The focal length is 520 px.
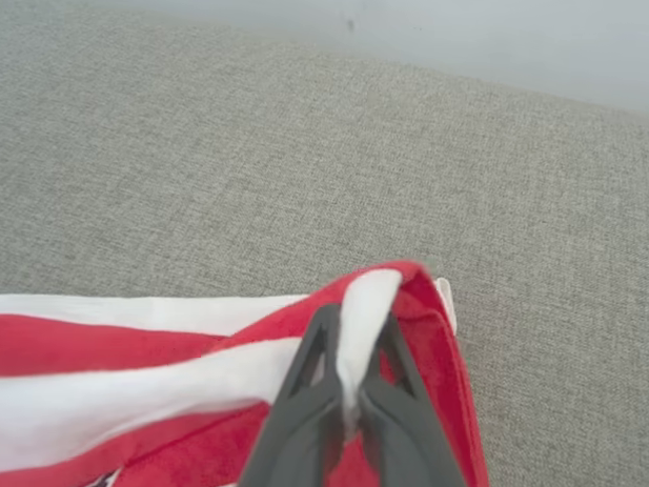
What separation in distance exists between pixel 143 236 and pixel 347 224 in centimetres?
7.5

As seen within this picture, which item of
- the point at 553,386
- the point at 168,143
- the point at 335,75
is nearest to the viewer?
the point at 553,386

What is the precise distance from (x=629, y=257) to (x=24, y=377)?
7.78 inches

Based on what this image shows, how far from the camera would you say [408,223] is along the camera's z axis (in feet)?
0.629

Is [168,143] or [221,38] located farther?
[221,38]

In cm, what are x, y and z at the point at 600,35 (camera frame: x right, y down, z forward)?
(19.3, -14.6, 35.7)

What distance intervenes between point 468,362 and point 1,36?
0.286m

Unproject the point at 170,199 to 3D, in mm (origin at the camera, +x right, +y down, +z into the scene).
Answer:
(-59, -16, 207)

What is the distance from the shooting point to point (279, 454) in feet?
0.221

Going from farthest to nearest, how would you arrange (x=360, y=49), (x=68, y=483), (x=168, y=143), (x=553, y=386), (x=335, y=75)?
(x=360, y=49), (x=335, y=75), (x=168, y=143), (x=553, y=386), (x=68, y=483)

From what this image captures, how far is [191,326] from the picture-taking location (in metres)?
0.160

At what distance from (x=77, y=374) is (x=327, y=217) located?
0.099 m

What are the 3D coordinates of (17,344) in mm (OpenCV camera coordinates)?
(-88, 29, 152)

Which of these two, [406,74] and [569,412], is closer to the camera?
[569,412]

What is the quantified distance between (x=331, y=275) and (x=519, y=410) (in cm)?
7.6

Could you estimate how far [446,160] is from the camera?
0.698 ft

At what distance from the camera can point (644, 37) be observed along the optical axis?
34.6cm

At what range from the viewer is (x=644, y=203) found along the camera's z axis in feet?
0.634

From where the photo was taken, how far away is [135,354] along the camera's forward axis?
0.492 ft

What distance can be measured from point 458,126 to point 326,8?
0.239 metres

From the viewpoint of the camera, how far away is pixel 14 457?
0.413ft

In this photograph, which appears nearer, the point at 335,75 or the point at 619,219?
the point at 619,219

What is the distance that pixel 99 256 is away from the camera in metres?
0.192
